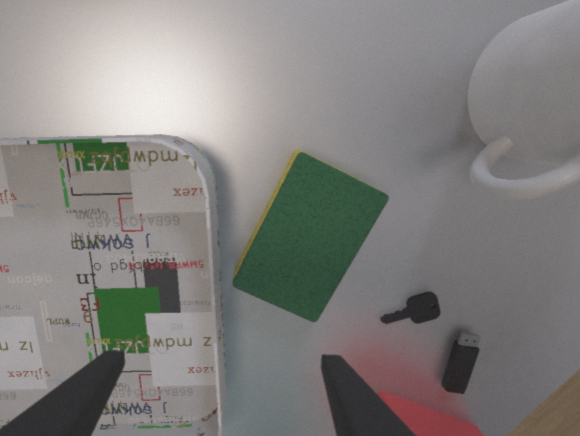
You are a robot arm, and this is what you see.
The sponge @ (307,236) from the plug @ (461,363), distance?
161 millimeters
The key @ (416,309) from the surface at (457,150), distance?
117 millimeters
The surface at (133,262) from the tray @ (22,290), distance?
85 millimeters
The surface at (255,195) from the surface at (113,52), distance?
128 millimeters
